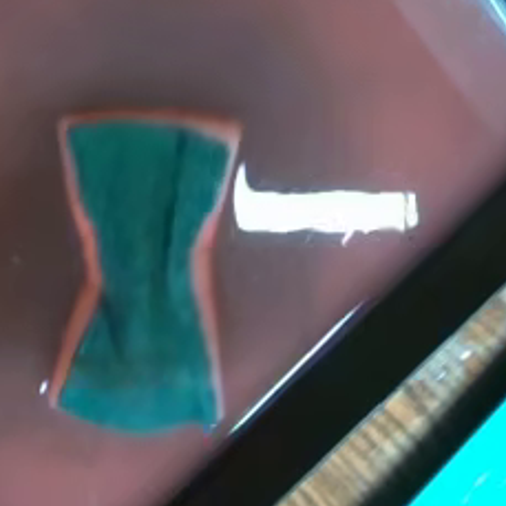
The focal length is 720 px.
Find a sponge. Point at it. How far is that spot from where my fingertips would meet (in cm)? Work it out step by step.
Where the fingertips would meet: at (235, 477), depth ≈ 9.5 cm
Sponge: at (146, 162), depth ≈ 19.6 cm
Ahead = object depth − fingertip depth = 19.6 − 9.5 = 10.1 cm
Right of the fingertips ≈ -2.5 cm
Down from the fingertips ≈ -5.0 cm
Straight-line distance = √(ahead² + right² + down²) = √(10.1² + (-2.5)² + (-5.0)²) = 11.5 cm
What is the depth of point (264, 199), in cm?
23.4
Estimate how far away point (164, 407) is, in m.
0.209
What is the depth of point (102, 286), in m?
0.203
